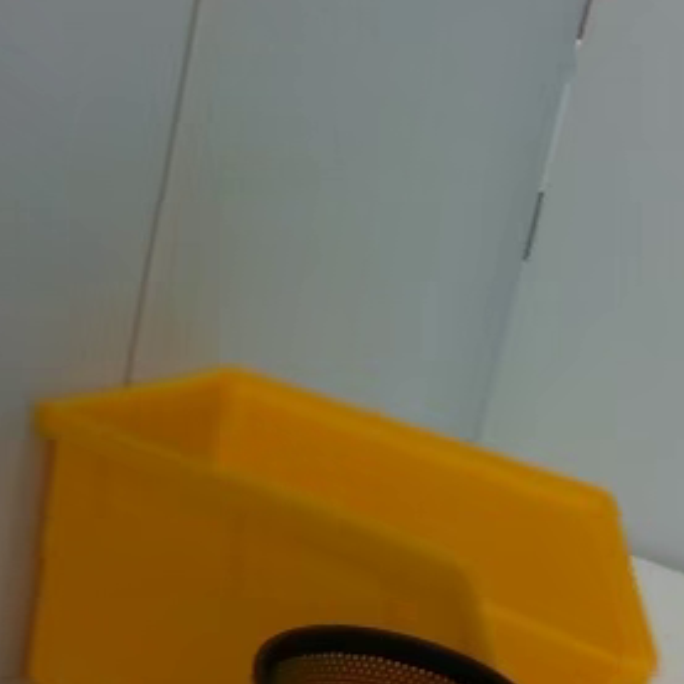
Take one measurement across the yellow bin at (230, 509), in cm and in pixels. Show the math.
Actual span ≈ 23.7 cm
Edges: (45, 527), (650, 674)
Apparent span = sqrt((650 - 45)^2 + (674 - 527)^2) = 623 px
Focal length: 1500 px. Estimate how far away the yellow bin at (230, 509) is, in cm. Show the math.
Depth = focal length * actual span / apparent span = 1500 * 23.7 / 623 = 57.1 cm
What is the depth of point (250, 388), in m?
0.666
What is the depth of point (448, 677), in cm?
45.1
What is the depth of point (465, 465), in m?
0.614
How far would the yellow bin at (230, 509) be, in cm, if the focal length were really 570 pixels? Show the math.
Depth = focal length * actual span / apparent span = 570 * 23.7 / 623 = 21.7 cm
